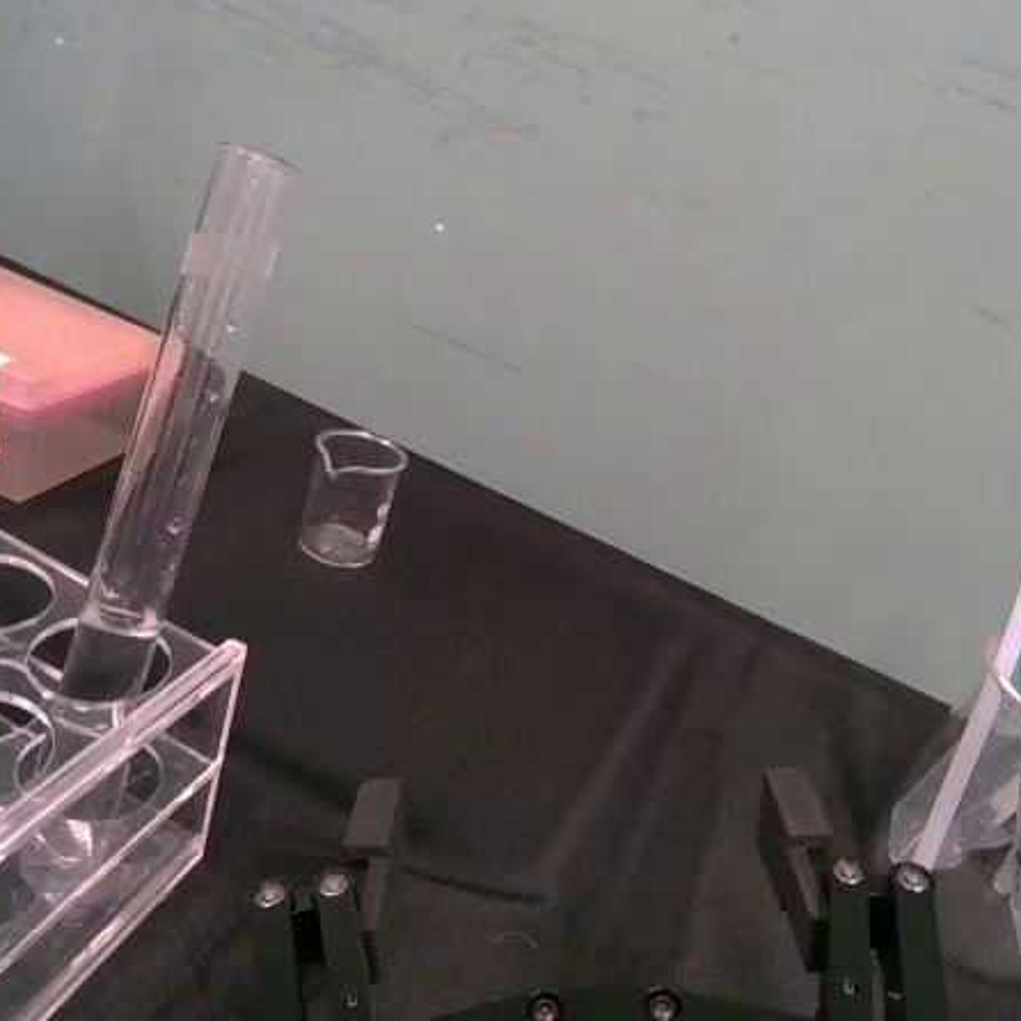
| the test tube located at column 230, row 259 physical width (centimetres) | 1.6 |
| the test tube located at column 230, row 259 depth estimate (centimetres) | 18.5 |
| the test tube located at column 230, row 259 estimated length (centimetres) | 12.0 |
